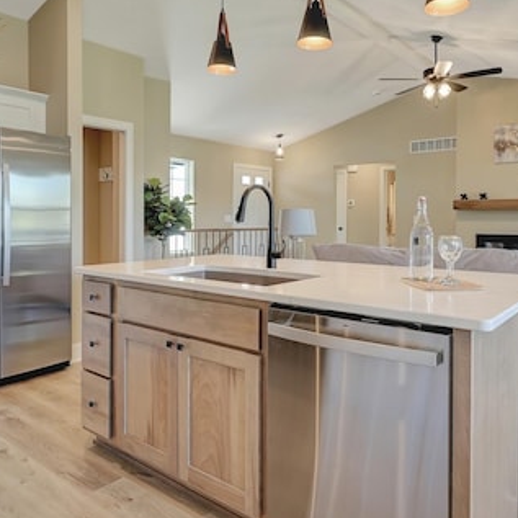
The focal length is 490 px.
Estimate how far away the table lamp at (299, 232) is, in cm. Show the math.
Edges: (298, 207), (298, 258)
Physical size ≈ 37.0 cm
Apparent size = 258 - 207 = 51 px
Depth = focal length · physical size / apparent size = 490 · 37.0 / 51 = 355.5 cm
